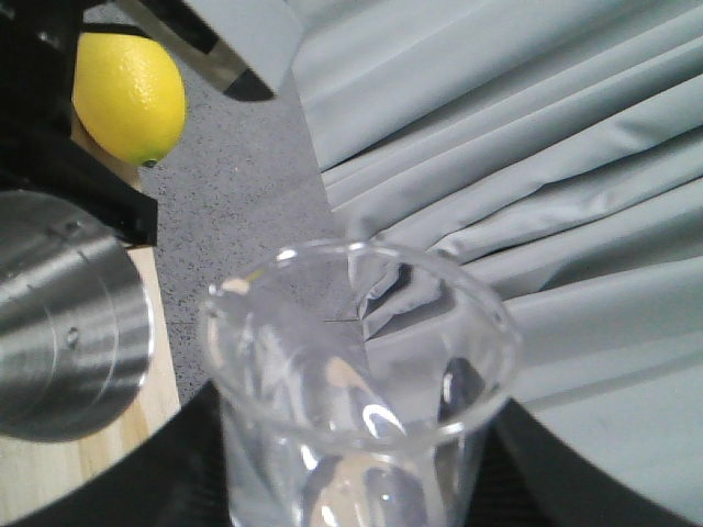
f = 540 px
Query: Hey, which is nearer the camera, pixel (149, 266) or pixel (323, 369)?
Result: Pixel (323, 369) sits closer.
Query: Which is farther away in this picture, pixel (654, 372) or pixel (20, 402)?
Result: That's pixel (654, 372).
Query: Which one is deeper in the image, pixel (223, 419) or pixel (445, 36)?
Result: Pixel (445, 36) is deeper.
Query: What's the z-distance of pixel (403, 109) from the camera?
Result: It's about 26.5 in away.
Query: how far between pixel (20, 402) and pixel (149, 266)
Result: I'd say 10.1 in.
